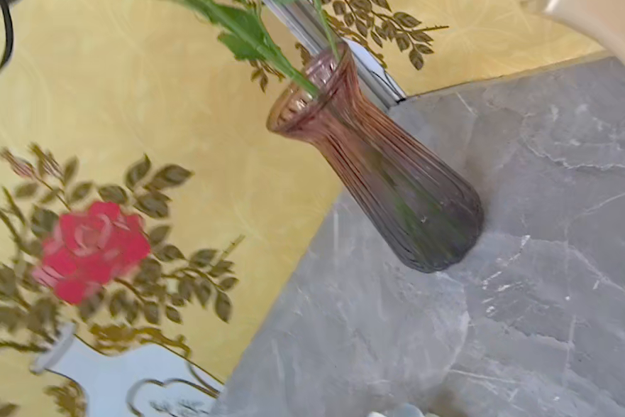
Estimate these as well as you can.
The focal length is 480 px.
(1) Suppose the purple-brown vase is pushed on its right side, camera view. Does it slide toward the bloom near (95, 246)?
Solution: Yes.
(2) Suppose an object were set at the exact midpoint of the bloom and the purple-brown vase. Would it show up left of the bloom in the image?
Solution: No.
